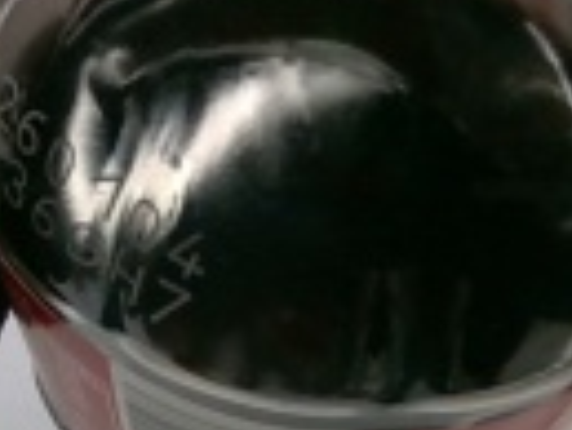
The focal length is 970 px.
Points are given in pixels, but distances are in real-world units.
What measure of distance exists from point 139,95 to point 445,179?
0.021m

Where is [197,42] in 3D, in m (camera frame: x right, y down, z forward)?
(-0.006, -0.011, 0.061)

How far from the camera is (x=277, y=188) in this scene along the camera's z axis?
61mm

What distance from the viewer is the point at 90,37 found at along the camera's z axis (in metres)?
0.064

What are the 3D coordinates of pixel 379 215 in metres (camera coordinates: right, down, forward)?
(0.006, 0.000, 0.061)

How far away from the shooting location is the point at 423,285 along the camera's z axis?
62 mm

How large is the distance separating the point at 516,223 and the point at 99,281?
28mm

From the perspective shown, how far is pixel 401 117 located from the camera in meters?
0.061

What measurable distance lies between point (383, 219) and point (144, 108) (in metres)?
0.017

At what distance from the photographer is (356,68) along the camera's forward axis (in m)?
0.060

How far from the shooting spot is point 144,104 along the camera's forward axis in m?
0.063

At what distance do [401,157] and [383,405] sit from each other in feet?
0.052

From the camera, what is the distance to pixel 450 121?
61mm

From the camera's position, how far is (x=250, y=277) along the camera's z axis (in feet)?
0.203

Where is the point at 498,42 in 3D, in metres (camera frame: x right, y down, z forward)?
(0.013, -0.011, 0.060)

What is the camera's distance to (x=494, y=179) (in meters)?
0.062
